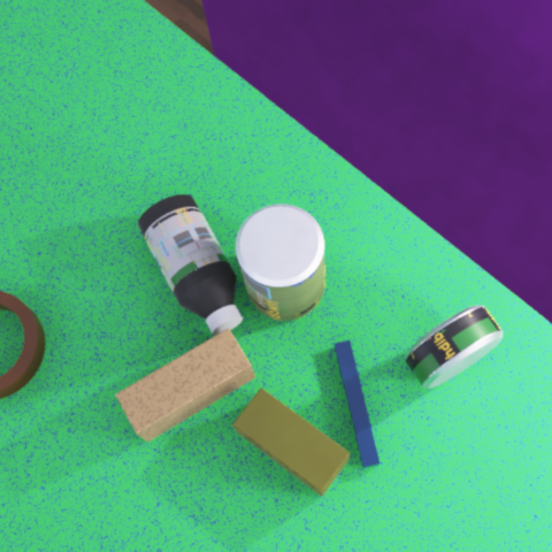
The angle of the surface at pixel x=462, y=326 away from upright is 82°.
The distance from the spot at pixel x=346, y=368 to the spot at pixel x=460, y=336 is 11.9 centimetres.
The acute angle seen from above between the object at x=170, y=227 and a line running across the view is 62°.
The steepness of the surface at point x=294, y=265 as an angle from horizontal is 0°.
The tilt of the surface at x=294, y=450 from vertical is 90°.
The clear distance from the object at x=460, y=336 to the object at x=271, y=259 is 9.7 centimetres.
